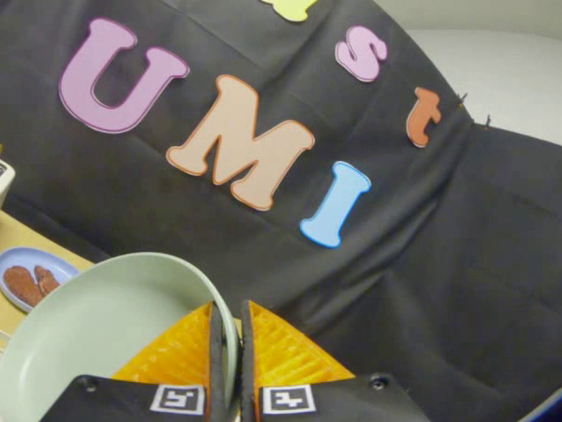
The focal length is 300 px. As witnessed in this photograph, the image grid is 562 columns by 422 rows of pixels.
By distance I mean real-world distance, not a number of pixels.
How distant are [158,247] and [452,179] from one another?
1370 millimetres

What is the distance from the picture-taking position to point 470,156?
1380 millimetres

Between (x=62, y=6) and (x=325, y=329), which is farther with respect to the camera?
(x=325, y=329)

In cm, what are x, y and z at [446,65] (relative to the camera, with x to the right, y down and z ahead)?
(149.6, -135.9, 206.0)

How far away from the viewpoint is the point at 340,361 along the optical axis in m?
1.09

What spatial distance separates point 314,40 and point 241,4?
29.9 centimetres

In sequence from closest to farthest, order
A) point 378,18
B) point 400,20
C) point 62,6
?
point 62,6
point 378,18
point 400,20

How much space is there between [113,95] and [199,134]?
0.27 m

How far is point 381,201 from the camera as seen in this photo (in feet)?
3.84

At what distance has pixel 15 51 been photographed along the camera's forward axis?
0.48 m

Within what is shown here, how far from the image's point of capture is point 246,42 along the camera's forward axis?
79.9 centimetres

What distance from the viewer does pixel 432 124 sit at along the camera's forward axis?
1287 millimetres

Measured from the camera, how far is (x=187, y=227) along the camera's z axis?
2.723ft

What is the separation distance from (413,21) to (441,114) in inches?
87.92

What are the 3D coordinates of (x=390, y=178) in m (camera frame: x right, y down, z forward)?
(0.451, -0.144, 1.182)

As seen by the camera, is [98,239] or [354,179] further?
[354,179]

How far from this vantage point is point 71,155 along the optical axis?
25.56 inches

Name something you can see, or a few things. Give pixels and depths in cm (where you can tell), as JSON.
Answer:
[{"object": "small blue dish", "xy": [33, 275], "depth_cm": 43.6}, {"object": "pale green plate", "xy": [91, 334]}]
